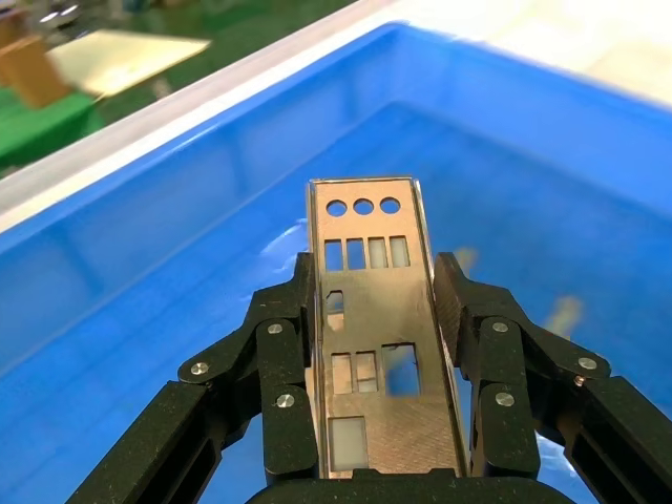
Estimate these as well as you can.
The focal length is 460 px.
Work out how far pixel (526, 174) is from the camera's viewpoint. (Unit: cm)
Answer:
34.7 centimeters
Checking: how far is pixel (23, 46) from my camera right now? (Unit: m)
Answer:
1.399 meters
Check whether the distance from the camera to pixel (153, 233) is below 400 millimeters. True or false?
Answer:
true
